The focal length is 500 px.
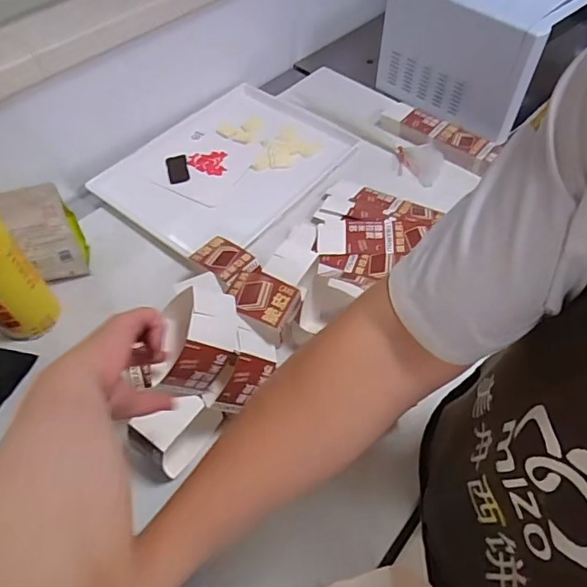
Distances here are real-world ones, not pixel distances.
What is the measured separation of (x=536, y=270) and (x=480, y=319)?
4.6cm

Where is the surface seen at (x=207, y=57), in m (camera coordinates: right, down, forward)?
(-0.198, -0.546, 1.131)

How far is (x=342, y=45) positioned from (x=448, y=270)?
1.152 metres

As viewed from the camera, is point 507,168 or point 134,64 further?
point 134,64

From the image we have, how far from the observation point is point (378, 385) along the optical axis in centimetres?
33.8

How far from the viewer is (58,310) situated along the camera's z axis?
2.507 ft

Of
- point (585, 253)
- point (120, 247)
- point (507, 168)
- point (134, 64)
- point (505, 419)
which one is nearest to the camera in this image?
point (585, 253)

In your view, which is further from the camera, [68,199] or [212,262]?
[68,199]

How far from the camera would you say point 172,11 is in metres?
0.873

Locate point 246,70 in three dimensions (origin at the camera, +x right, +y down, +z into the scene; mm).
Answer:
(-121, -575, 1259)

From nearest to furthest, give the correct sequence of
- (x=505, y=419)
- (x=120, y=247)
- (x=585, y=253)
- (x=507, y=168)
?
(x=585, y=253), (x=507, y=168), (x=505, y=419), (x=120, y=247)

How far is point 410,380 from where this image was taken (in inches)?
13.23

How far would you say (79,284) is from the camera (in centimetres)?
83.9

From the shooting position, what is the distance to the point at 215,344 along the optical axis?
586 mm

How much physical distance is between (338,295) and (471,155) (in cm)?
42.8

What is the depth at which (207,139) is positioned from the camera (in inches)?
39.50

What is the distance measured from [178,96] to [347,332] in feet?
3.604

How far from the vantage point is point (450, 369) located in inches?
13.12

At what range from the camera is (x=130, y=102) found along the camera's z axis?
1.198 m

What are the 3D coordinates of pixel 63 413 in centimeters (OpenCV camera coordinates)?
(-14.9, 7.7, 34.0)

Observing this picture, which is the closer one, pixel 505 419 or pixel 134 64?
pixel 505 419

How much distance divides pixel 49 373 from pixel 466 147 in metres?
0.836

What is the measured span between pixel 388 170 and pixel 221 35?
1.559 feet
